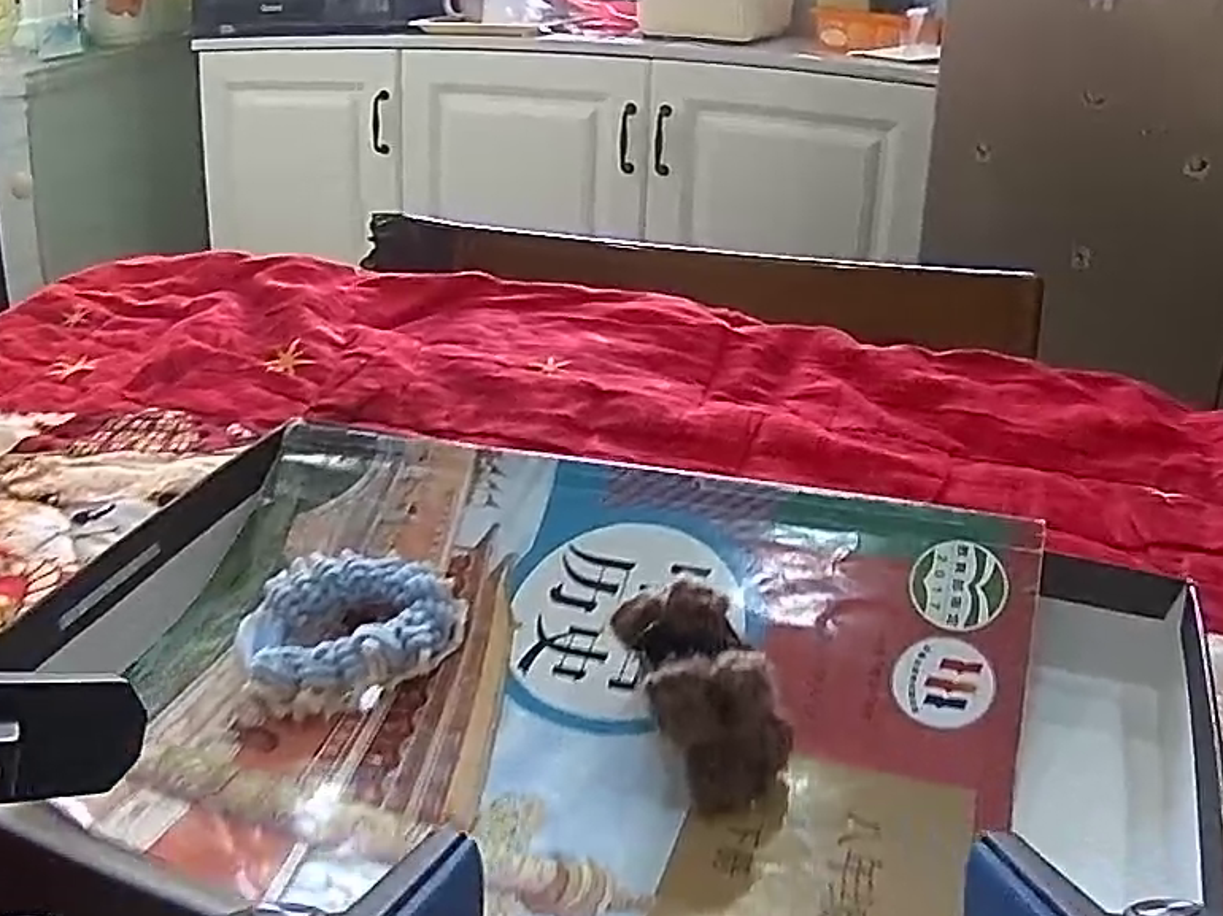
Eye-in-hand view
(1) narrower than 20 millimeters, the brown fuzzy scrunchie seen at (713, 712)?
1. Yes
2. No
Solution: 2
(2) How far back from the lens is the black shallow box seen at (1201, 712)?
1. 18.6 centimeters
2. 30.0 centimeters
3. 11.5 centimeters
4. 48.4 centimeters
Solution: 2
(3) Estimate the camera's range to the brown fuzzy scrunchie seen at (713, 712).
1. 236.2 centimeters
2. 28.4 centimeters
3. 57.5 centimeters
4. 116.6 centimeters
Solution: 2
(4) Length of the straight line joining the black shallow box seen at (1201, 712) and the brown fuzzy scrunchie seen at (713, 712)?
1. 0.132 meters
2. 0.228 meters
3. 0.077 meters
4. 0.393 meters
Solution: 1
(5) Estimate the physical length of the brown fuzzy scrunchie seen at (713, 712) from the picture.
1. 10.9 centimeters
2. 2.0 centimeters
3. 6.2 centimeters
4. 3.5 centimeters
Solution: 3
